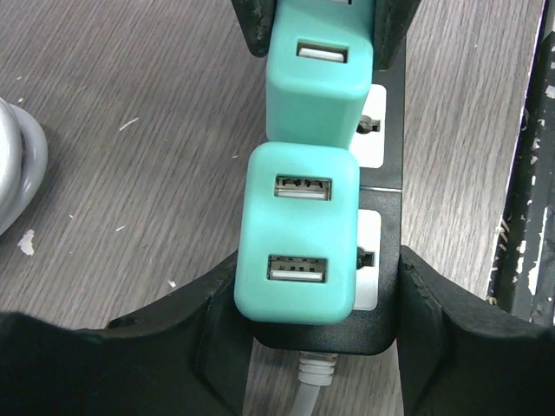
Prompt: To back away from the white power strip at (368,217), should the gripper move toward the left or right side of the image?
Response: Left

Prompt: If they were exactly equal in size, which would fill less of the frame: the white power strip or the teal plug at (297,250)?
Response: The white power strip

